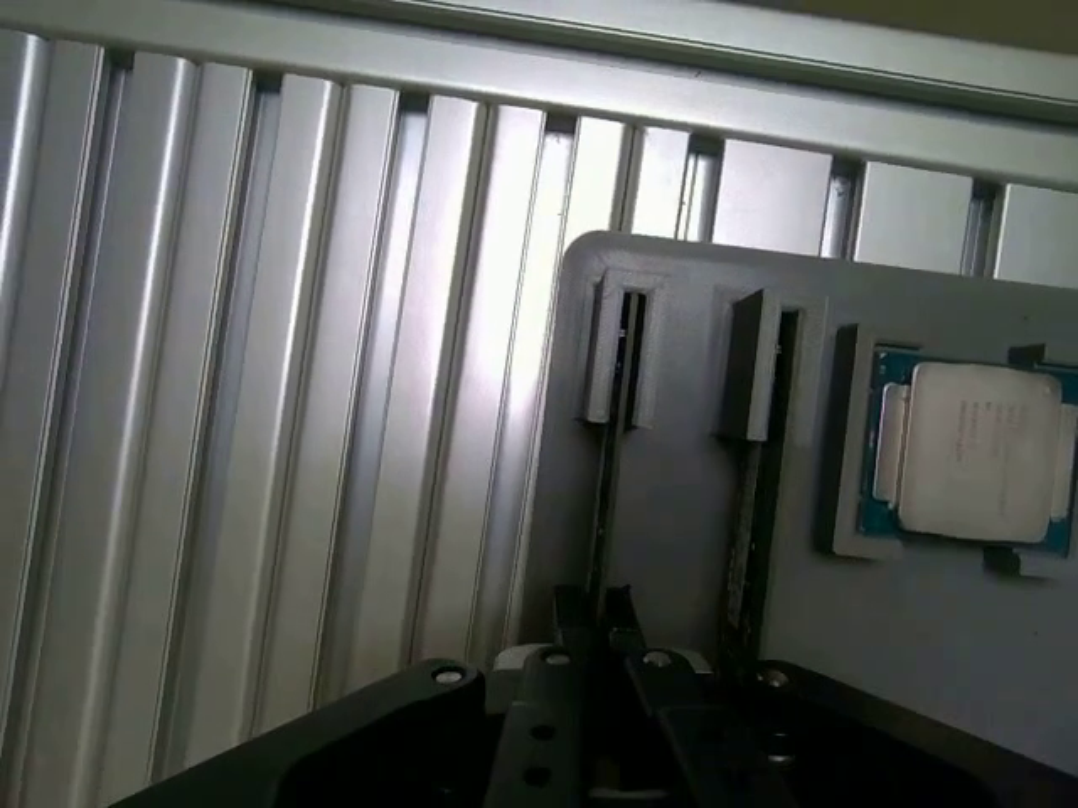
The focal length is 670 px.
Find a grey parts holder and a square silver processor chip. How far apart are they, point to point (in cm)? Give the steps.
Grey parts holder: pixel (728, 529), depth ≈ 17.3 cm
Square silver processor chip: pixel (979, 450), depth ≈ 16.0 cm
Difference in the image plane ≈ 6.2 cm
Depth difference = 17.3 - 16.0 = 1.3 cm
Total distance = sqrt(difference in the image plane^2 + depth difference^2) = sqrt(6.2^2 + 1.3^2) = 6.3 cm
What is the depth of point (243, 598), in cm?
17.9
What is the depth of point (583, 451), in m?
0.175
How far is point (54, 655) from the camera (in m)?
0.177
